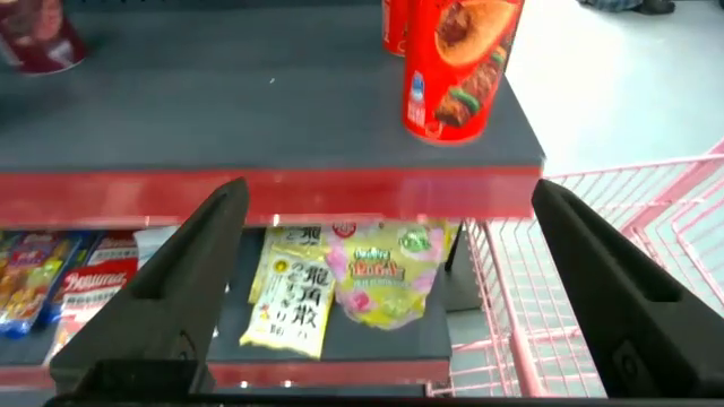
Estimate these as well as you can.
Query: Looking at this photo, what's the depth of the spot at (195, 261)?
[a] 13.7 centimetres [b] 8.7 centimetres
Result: b
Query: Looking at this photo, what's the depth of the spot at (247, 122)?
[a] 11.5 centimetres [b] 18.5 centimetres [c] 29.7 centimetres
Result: c
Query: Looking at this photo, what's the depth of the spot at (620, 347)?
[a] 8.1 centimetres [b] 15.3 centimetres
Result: a
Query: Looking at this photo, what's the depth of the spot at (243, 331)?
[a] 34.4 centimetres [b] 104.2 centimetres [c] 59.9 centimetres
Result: c
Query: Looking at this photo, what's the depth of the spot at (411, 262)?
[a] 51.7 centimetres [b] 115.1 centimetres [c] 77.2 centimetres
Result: a
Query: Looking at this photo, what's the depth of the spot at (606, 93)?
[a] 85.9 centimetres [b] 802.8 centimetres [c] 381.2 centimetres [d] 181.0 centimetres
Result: d
